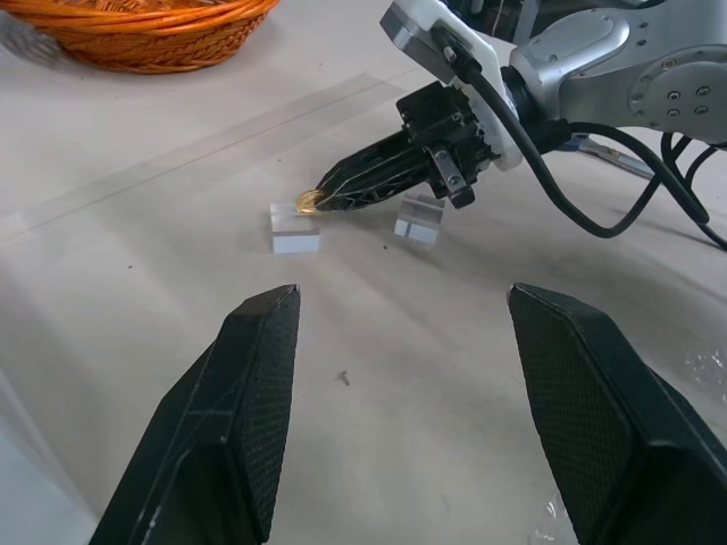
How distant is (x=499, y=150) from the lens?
0.247 m

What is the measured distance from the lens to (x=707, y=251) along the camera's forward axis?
0.334 meters

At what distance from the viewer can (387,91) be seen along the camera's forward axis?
460 mm

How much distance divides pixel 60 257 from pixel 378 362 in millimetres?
195

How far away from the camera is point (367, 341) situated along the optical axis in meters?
0.241

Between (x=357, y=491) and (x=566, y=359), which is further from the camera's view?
(x=357, y=491)

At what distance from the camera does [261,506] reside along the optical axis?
68 mm

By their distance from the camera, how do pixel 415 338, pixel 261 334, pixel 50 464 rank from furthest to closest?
pixel 415 338 → pixel 50 464 → pixel 261 334

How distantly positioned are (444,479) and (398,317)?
0.091 m

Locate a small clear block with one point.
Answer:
(295,231)

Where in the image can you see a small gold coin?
[307, 204]

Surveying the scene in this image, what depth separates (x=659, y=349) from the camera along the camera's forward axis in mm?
263

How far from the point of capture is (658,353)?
26.0cm

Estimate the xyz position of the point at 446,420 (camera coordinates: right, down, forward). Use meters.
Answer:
(0.040, 0.070, 0.214)

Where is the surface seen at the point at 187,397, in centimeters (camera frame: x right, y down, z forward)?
(-2.5, 1.8, 6.4)

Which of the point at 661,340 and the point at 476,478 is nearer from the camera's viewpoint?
the point at 476,478

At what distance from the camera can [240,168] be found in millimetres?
335

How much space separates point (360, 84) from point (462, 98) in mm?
257

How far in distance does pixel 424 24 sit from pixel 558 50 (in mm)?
82
